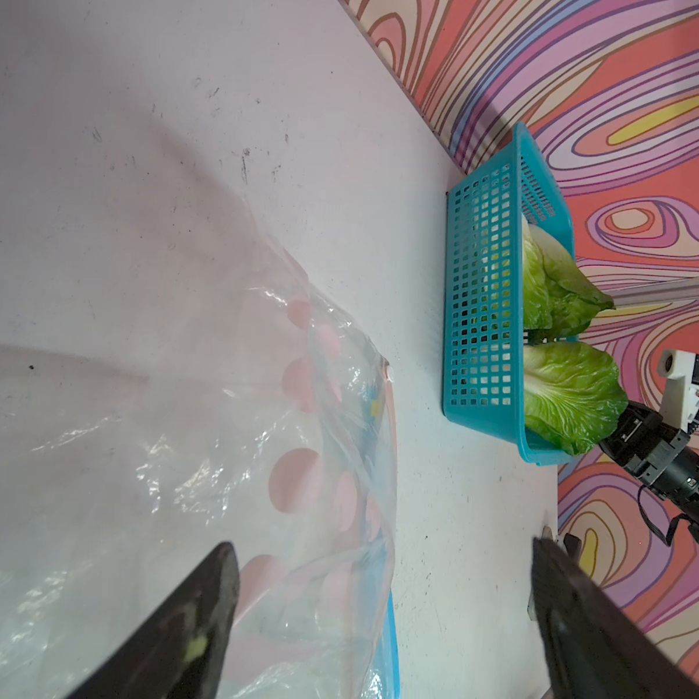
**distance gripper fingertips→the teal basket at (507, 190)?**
417 mm

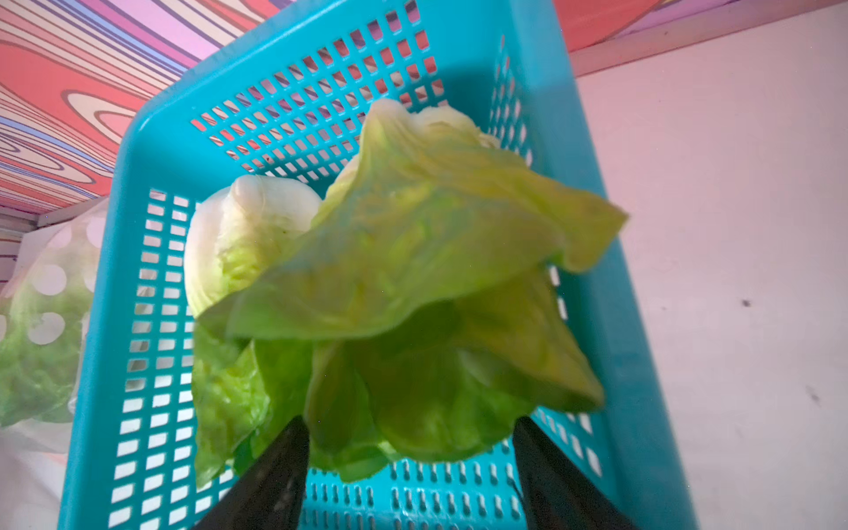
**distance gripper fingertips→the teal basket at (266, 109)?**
203 mm

